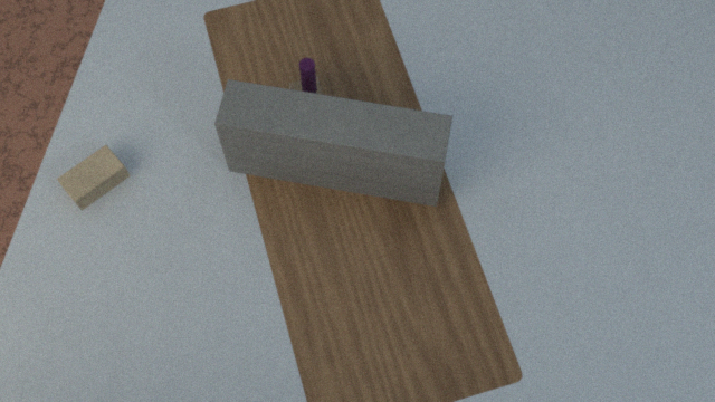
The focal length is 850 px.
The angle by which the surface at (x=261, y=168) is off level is 90°.
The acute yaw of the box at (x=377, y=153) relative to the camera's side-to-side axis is 11°.
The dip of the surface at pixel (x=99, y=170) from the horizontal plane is 0°.
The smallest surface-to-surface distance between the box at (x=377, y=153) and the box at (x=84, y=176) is 4.7 inches.
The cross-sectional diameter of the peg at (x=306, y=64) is 0.7 inches.
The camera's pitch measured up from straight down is 25°.
